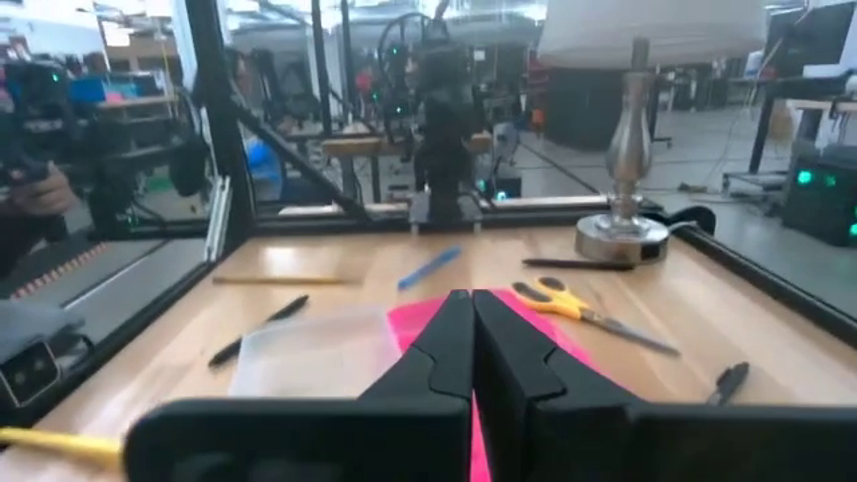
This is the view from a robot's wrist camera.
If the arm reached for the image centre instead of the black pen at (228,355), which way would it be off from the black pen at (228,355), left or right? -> right
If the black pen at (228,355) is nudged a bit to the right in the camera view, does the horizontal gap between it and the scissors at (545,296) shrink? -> yes
